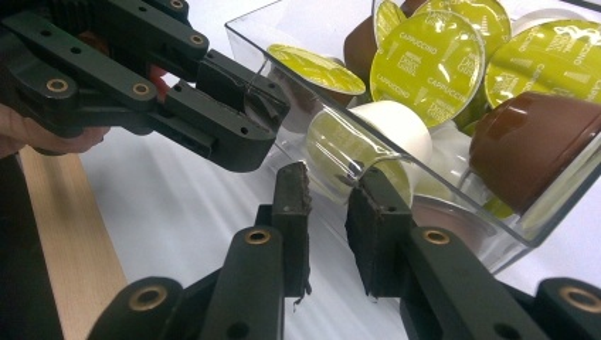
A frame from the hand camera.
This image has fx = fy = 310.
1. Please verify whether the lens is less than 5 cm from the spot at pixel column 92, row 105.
no
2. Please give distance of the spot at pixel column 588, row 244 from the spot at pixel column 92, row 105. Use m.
Close to 0.245 m.
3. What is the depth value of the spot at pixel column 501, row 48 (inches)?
Depth: 5.0 in.
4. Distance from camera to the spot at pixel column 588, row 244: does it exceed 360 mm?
no
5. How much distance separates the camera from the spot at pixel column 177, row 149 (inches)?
It's about 9.4 in away.
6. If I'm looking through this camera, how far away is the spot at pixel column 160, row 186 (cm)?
About 21.8 cm from the camera.
